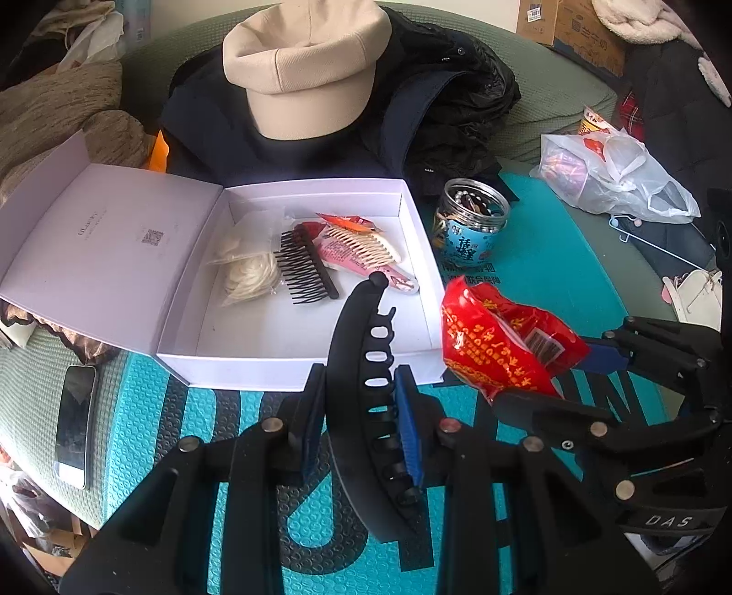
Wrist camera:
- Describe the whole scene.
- A black gripper holds a black, curved, toothed hair accessory in front of an open white box containing combs or clips and small packets. The box sits on a teal mat with black lettering, near a jar, a red packet and a phone. Dark clothing, a beige cap and a plastic bag lie around it on a green cushioned surface.
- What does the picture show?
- A gripper holds a black toothed hair accessory in front of an open white box on a teal mat, with clothing and other items around it.
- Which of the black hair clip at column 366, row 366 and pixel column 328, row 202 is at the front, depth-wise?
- Should be the black hair clip at column 366, row 366.
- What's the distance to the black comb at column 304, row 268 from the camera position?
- 0.277 meters or so.
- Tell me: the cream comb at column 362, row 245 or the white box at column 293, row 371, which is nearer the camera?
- I'd say the white box.
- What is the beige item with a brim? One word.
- Cap
